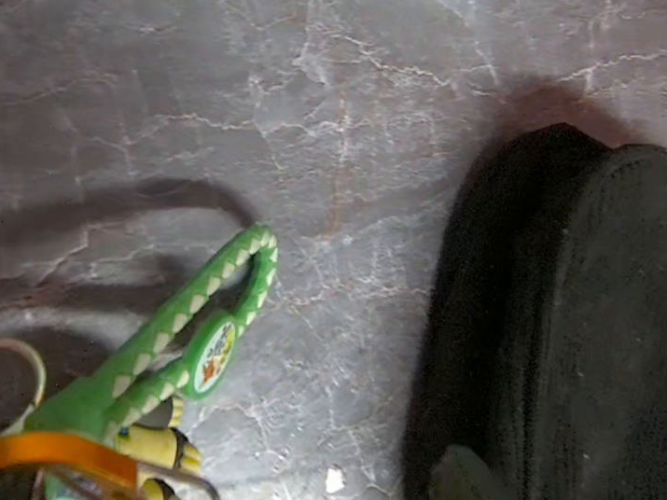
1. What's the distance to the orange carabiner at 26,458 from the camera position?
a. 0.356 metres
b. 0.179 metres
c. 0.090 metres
c
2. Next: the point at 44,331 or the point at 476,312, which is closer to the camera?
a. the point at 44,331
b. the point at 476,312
a
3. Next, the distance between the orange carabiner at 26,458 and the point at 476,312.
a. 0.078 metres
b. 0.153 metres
b
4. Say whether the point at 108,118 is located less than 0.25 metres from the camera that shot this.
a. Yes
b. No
a
